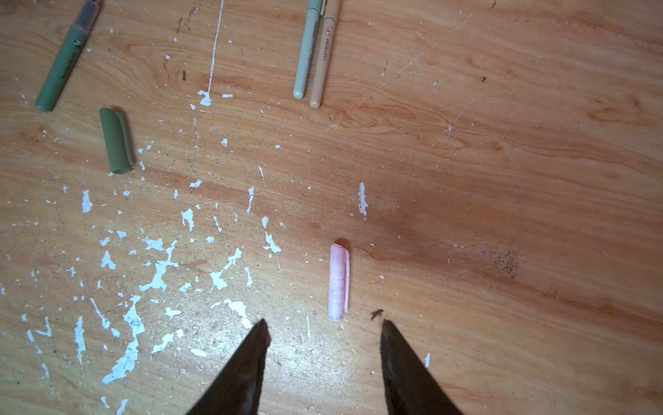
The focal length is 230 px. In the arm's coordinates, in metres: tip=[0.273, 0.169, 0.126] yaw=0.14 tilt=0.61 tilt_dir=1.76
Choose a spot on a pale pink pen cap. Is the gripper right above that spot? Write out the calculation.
Pale pink pen cap: pixel (339, 258)
Spot straight below the gripper: (326, 280)
Error right in the picture ≈ 0.012 m
Error up in the picture ≈ 0.019 m
Picture right, in the arm's axes = (cos(yaw), sin(yaw)) = (cos(0.14), sin(0.14)) = (0.990, 0.140)
Picture up, in the arm's axes = (-sin(yaw), cos(yaw)) = (-0.140, 0.990)
Move = error right × picture right + error up × picture up = 0.012 × (0.990, 0.140) + 0.019 × (-0.140, 0.990) = (0.009, 0.020) m
New position = tip + move = (0.273, 0.169) + (0.009, 0.020) = (0.282, 0.189) m
Length of the move = √(0.009² + 0.020²) = 0.022 m
Lined up (within 0.02 m)? 0.022 ≥ 0.02, so no
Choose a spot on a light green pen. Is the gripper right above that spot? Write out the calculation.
Light green pen: pixel (300, 76)
Spot straight below the gripper: (326, 280)
Error right in the picture ≈ -0.022 m
Error up in the picture ≈ 0.174 m
Picture right, in the arm's axes = (cos(yaw), sin(yaw)) = (cos(0.14), sin(0.14)) = (0.990, 0.140)
Picture up, in the arm's axes = (-sin(yaw), cos(yaw)) = (-0.140, 0.990)
Move = error right × picture right + error up × picture up = -0.022 × (0.990, 0.140) + 0.174 × (-0.140, 0.990) = (-0.046, 0.169) m
New position = tip + move = (0.273, 0.169) + (-0.046, 0.169) = (0.227, 0.338) m
Length of the move = √((-0.046)² + 0.169²) = 0.175 m
Lined up (within 0.02 m)? 0.175 ≥ 0.02, so no
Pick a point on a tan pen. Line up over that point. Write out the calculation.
Tan pen: pixel (325, 40)
Spot straight below the gripper: (326, 280)
Error right in the picture ≈ 0.002 m
Error up in the picture ≈ 0.206 m
Picture right, in the arm's axes = (cos(yaw), sin(yaw)) = (cos(0.14), sin(0.14)) = (0.990, 0.140)
Picture up, in the arm's axes = (-sin(yaw), cos(yaw)) = (-0.140, 0.990)
Move = error right × picture right + error up × picture up = 0.002 × (0.990, 0.140) + 0.206 × (-0.140, 0.990) = (-0.027, 0.204) m
New position = tip + move = (0.273, 0.169) + (-0.027, 0.204) = (0.246, 0.373) m
Length of the move = √((-0.027)² + 0.204²) = 0.206 m
Lined up before moving (within 0.02 m)? 0.206 ≥ 0.02, so no
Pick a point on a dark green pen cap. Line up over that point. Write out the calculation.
Dark green pen cap: pixel (116, 133)
Spot straight below the gripper: (326, 280)
Error right in the picture ≈ -0.190 m
Error up in the picture ≈ 0.125 m
Picture right, in the arm's axes = (cos(yaw), sin(yaw)) = (cos(0.14), sin(0.14)) = (0.990, 0.140)
Picture up, in the arm's axes = (-sin(yaw), cos(yaw)) = (-0.140, 0.990)
Move = error right × picture right + error up × picture up = -0.190 × (0.990, 0.140) + 0.125 × (-0.140, 0.990) = (-0.206, 0.097) m
New position = tip + move = (0.273, 0.169) + (-0.206, 0.097) = (0.067, 0.266) m
Length of the move = √((-0.206)² + 0.097²) = 0.228 m
Lined up before moving (within 0.02 m)? 0.228 ≥ 0.02, so no
